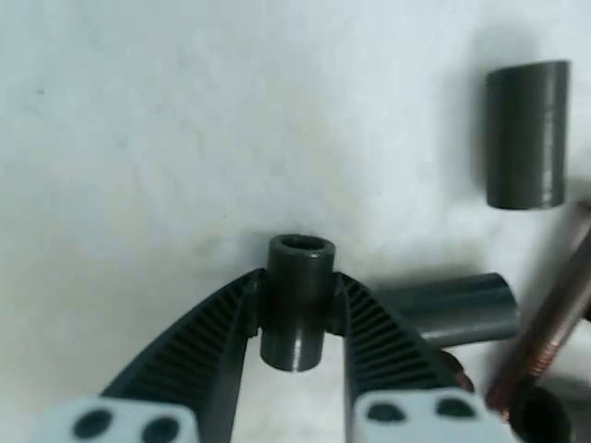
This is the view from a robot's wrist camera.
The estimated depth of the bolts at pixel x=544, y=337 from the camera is 5 inches.
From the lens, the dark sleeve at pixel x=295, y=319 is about 5 inches away.
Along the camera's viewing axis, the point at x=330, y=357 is 6 inches out.
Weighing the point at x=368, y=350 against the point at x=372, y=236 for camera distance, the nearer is the point at x=368, y=350.
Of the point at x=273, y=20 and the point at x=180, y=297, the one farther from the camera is the point at x=180, y=297.
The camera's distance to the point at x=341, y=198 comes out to 5 inches.
